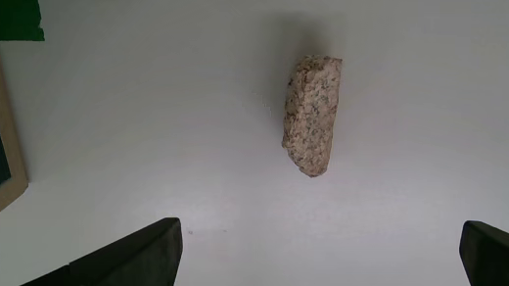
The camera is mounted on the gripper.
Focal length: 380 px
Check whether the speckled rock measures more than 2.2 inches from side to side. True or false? false
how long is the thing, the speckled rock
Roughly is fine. 2 inches
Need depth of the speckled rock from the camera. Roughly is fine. 7 inches
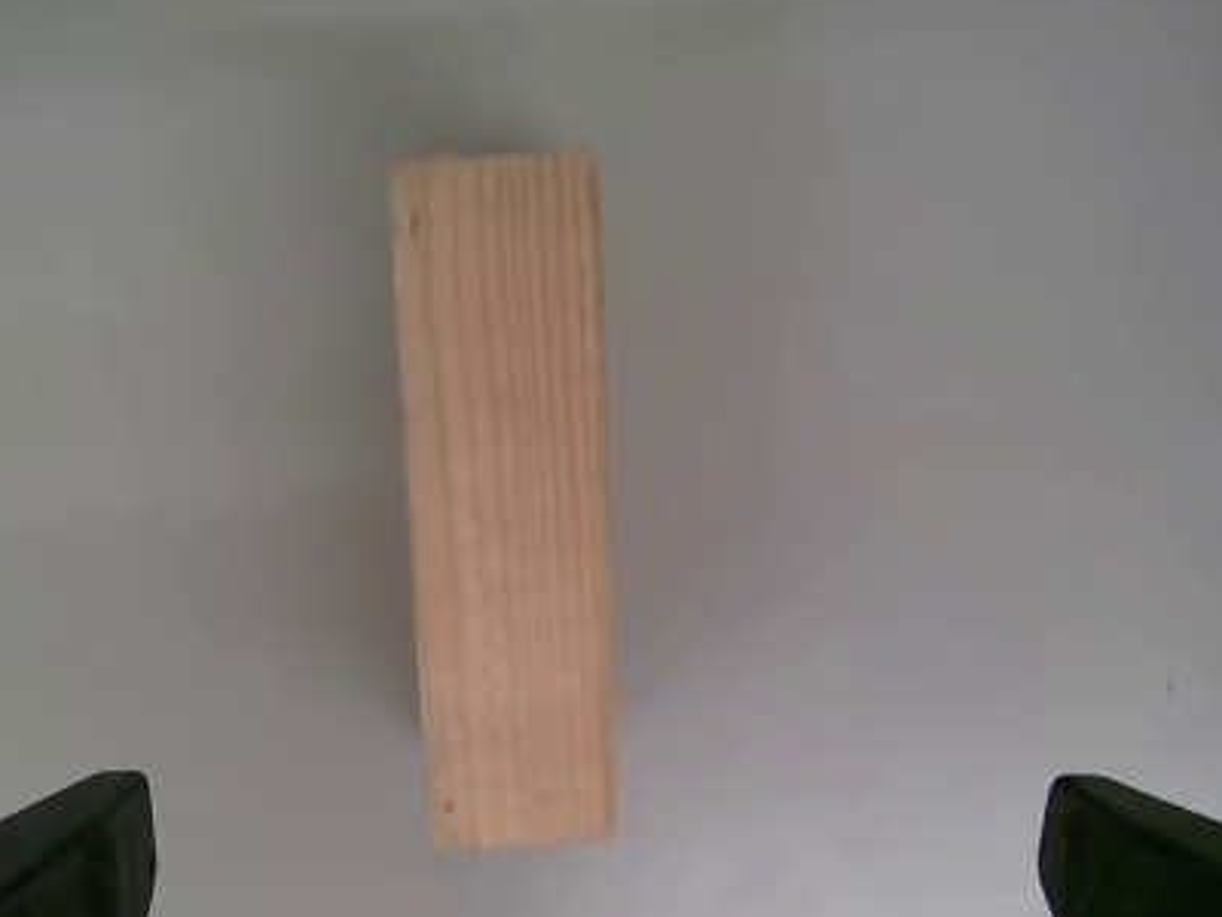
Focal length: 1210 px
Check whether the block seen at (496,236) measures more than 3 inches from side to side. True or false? false
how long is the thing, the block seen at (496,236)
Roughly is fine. 5 inches
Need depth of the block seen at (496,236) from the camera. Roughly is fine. 8 inches
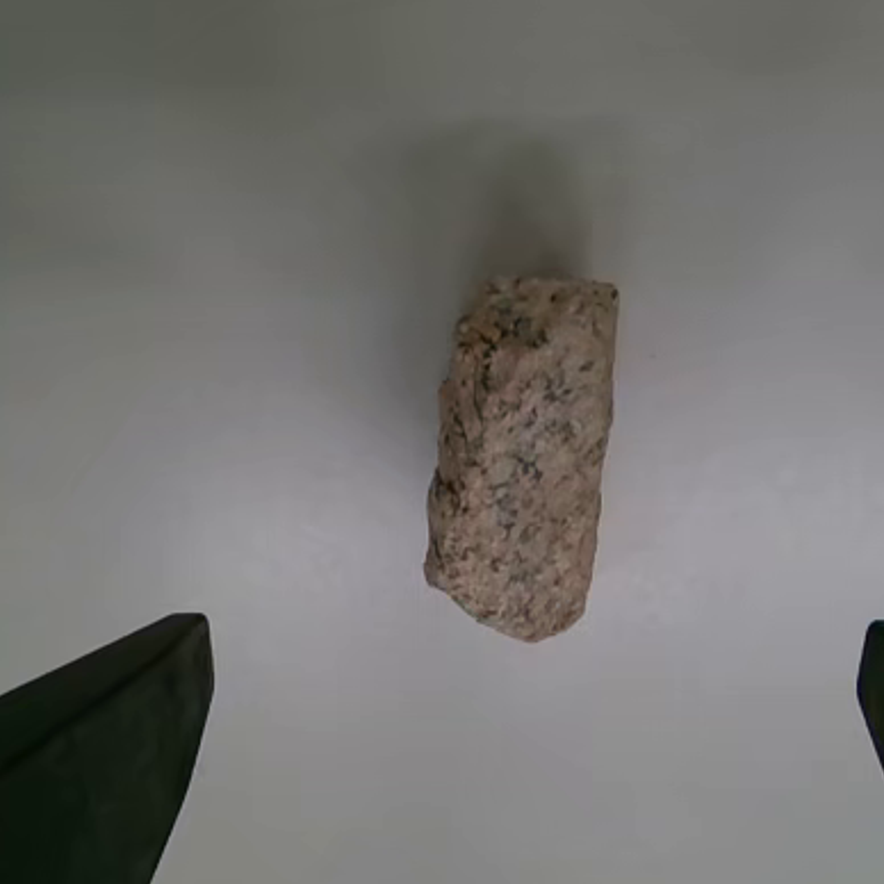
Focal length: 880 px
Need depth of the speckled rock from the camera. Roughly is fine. 5 inches
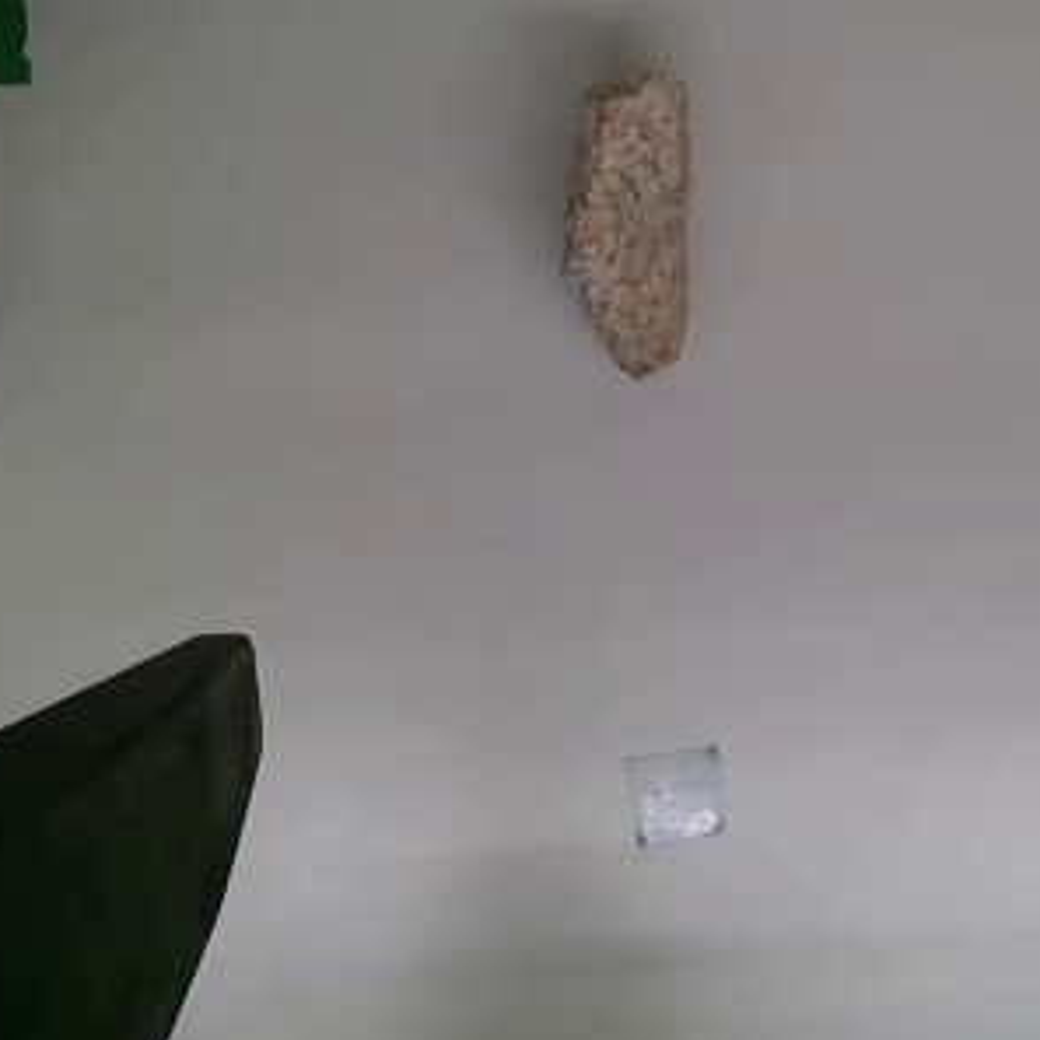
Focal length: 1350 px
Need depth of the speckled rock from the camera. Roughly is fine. 11 inches
